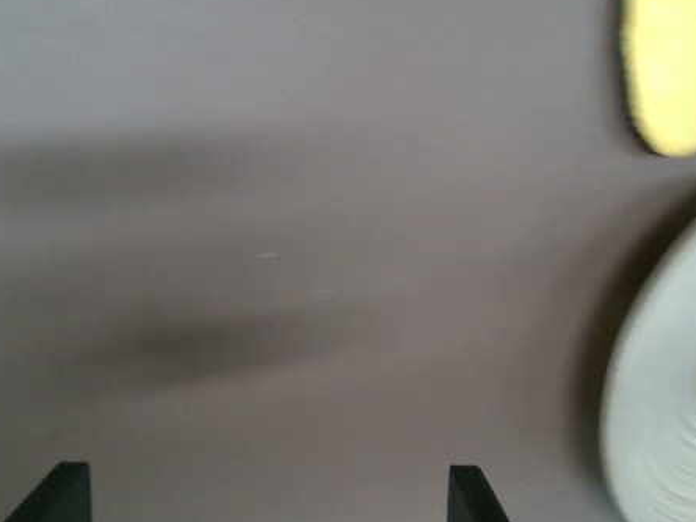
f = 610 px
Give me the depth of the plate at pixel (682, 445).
45.8 cm.

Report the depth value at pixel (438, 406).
I'd estimate 38.7 cm.

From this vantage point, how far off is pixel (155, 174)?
It's about 28.6 cm away.

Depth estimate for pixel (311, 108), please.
Around 30.5 cm.

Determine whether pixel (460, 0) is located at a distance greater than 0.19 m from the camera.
Yes

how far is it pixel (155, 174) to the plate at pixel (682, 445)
Roughly 41.6 cm.

